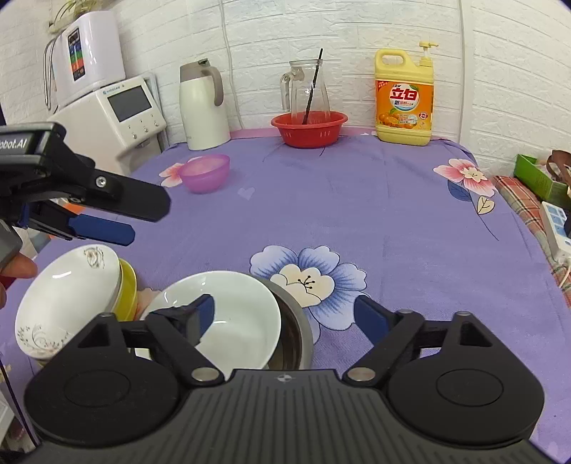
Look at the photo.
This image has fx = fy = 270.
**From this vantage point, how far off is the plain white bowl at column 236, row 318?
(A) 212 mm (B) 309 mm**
(A) 212 mm

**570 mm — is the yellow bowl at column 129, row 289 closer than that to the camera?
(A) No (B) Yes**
(B) Yes

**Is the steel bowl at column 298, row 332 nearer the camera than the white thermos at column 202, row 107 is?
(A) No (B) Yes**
(B) Yes

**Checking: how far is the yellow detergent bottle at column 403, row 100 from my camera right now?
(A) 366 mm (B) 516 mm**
(B) 516 mm

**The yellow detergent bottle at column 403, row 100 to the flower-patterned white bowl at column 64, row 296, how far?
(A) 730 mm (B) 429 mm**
(A) 730 mm

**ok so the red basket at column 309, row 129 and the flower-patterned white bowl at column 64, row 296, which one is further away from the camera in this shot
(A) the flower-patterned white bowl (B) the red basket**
(B) the red basket

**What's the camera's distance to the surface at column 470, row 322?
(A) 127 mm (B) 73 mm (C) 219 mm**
(B) 73 mm

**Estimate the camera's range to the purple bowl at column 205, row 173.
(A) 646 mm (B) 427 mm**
(B) 427 mm

